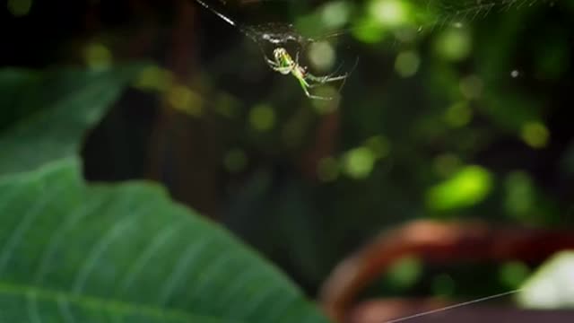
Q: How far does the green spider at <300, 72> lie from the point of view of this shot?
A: That's 328 mm.
